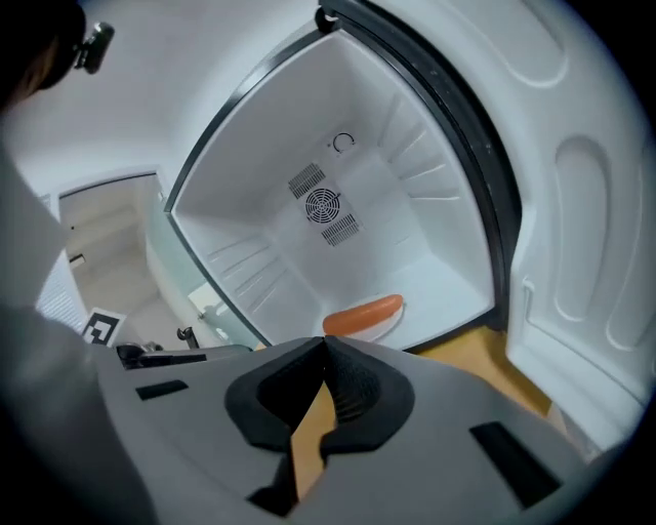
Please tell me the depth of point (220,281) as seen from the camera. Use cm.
24.3 centimeters
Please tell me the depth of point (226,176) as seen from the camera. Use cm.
22.6 centimeters
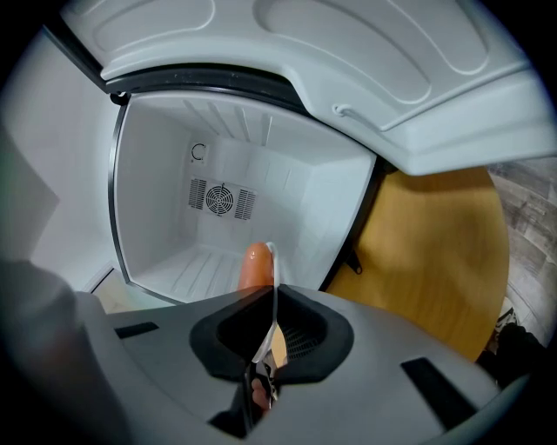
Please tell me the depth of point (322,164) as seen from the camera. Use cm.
31.7 centimeters
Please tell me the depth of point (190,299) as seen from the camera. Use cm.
22.9 centimeters
